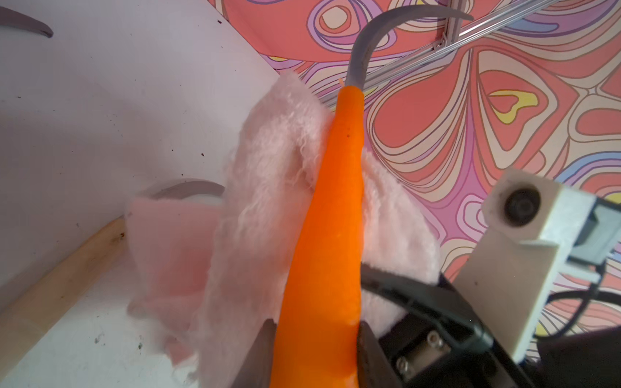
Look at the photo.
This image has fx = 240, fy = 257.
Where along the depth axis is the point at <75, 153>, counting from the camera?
18.7 cm
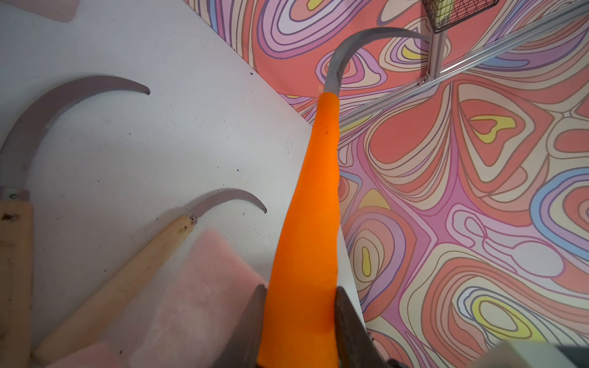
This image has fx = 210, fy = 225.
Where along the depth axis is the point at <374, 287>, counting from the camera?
70.8 cm
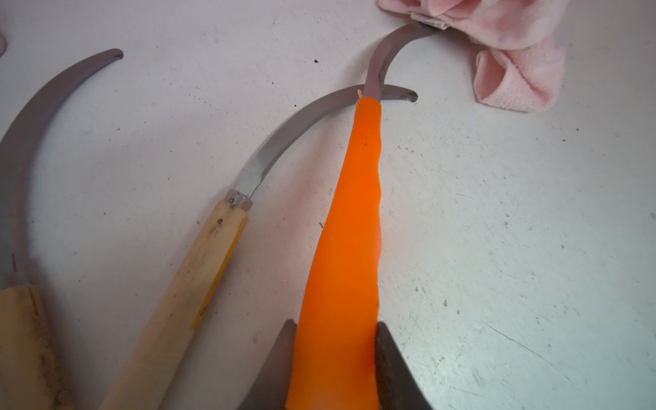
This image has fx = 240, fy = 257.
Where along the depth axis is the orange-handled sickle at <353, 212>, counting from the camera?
10.2 cm
